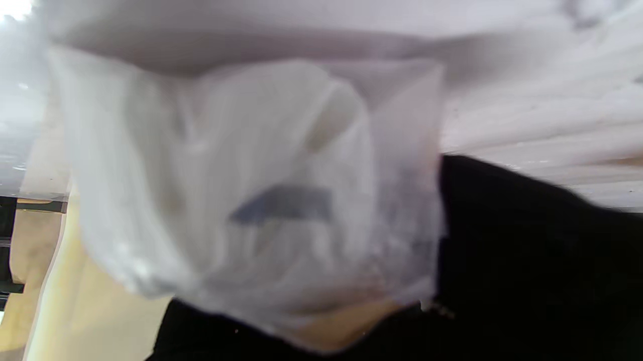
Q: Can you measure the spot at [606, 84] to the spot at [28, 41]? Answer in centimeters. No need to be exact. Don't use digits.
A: twelve centimetres
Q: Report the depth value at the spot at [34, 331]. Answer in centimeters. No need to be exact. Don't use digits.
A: forty-nine centimetres
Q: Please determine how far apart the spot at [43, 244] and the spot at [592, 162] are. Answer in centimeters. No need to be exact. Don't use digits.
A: eighty-one centimetres
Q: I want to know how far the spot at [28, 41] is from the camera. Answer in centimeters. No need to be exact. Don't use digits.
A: five centimetres
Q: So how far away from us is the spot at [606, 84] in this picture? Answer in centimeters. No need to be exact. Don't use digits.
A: six centimetres
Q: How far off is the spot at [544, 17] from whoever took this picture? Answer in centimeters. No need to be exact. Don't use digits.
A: four centimetres
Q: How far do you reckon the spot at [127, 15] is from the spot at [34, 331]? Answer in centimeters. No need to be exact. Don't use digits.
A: seventy-three centimetres
